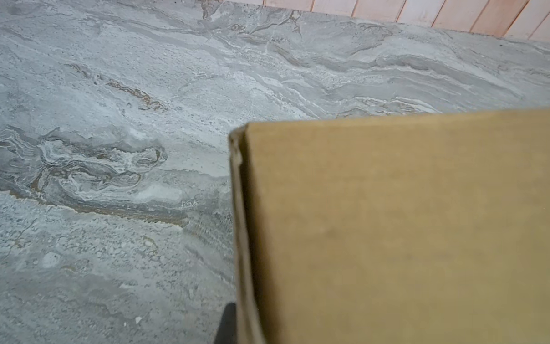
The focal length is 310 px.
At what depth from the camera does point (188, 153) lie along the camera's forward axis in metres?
0.267

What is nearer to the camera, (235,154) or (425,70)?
(235,154)

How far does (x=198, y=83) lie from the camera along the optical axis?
12.71 inches

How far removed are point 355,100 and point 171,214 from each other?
0.243 meters

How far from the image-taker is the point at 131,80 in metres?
0.304

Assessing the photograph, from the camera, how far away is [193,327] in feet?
0.636

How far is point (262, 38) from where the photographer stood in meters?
0.402

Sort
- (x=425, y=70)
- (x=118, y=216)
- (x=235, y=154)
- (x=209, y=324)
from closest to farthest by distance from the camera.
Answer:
(x=235, y=154)
(x=209, y=324)
(x=118, y=216)
(x=425, y=70)

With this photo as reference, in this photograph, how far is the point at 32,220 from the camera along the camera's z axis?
0.205m

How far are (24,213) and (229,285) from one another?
154 millimetres

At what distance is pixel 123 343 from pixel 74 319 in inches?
1.30

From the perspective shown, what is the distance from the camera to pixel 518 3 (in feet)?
1.704

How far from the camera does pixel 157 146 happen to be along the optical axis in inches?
10.40

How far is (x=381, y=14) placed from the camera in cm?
50.0

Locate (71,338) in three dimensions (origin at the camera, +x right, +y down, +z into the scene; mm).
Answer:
(-119, 90, 175)

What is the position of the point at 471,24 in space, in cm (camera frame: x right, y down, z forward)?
(33.0, -23.5, 53.4)

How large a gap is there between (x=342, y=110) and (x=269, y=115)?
8.7cm

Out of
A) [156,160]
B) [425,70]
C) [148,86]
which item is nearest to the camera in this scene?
[156,160]

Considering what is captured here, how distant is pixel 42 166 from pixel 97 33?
7.46 inches

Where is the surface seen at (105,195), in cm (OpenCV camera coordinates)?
(-13.2, 1.7, 22.8)

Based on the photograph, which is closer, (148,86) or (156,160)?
(156,160)

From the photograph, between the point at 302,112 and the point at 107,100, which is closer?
the point at 107,100

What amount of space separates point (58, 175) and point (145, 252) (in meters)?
0.096
